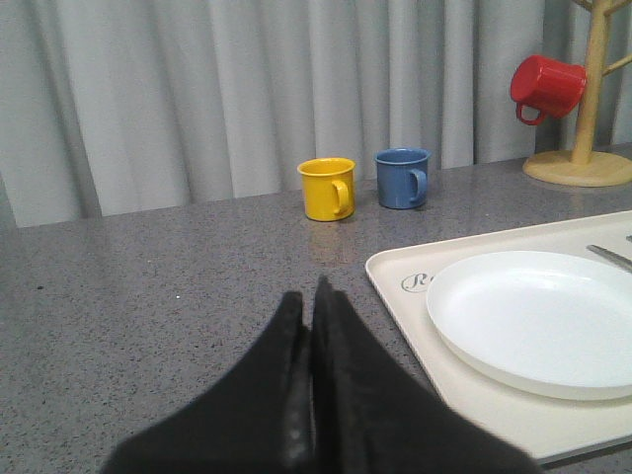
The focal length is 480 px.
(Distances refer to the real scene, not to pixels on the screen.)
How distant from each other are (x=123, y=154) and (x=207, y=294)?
32.8 cm

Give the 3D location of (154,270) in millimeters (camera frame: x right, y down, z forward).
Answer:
(-187, 63, 558)

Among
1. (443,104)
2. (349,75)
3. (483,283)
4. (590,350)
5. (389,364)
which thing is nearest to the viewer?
(389,364)

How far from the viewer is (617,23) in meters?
0.783

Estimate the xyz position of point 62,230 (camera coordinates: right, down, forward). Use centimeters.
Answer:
(-36.7, 2.2, 70.4)

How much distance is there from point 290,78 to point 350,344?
2.251ft

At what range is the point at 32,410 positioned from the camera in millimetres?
358

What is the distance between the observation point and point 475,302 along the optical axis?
431 millimetres

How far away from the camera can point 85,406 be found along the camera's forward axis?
357mm

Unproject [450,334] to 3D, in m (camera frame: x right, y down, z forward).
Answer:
(0.108, 0.096, 0.391)

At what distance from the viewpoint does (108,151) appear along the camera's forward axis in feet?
2.319

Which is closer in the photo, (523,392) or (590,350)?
(523,392)

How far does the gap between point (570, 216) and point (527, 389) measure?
33.7cm

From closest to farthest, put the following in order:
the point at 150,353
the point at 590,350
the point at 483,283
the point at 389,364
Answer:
the point at 389,364, the point at 590,350, the point at 150,353, the point at 483,283

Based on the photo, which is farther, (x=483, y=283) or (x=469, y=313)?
(x=483, y=283)

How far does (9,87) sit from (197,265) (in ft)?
1.217

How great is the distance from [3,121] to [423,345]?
2.067 feet

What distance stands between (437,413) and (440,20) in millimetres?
769

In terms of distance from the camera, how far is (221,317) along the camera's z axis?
44.9cm

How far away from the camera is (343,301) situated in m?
0.111

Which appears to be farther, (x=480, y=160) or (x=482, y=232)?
(x=480, y=160)

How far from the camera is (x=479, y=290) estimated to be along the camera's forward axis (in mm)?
445

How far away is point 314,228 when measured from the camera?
62.8 centimetres
